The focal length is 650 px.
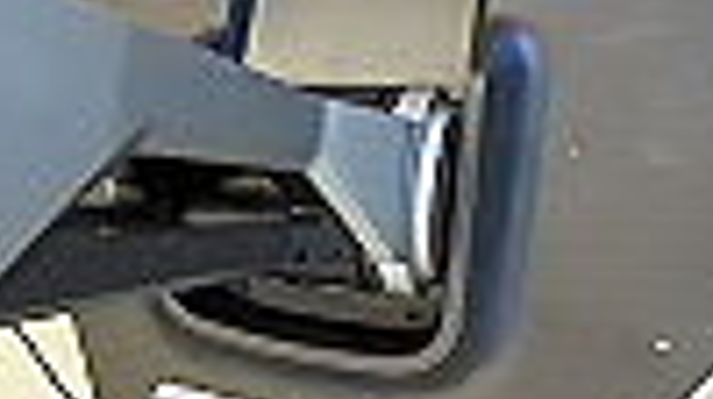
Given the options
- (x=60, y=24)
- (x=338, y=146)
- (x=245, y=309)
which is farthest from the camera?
(x=245, y=309)

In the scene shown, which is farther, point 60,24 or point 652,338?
point 652,338

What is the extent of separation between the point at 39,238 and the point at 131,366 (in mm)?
387

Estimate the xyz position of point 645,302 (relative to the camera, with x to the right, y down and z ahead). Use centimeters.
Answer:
(15.4, 5.6, 37.0)

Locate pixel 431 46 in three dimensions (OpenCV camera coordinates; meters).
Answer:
(0.050, -0.106, 0.458)

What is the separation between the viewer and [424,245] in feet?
1.11

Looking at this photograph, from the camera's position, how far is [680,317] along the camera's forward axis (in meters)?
0.36

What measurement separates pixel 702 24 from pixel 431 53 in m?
0.16

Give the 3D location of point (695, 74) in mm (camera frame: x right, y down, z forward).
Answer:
(184, -69, 381)

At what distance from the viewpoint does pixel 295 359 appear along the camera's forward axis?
0.41 m

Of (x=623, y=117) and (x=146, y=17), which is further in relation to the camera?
(x=146, y=17)

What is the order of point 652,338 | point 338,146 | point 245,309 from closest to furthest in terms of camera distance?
point 338,146
point 652,338
point 245,309

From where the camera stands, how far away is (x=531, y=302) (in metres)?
0.39

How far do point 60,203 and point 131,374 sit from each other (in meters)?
0.40

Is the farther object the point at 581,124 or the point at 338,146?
the point at 581,124

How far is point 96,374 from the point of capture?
503 mm

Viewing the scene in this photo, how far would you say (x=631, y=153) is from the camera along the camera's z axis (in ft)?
1.25

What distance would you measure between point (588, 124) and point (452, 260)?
112mm

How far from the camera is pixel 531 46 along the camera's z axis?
0.40 m

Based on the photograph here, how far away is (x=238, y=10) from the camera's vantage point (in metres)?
0.50

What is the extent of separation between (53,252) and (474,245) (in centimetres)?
27.4

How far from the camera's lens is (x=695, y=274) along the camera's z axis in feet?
1.20

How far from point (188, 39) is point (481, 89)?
24.3 centimetres
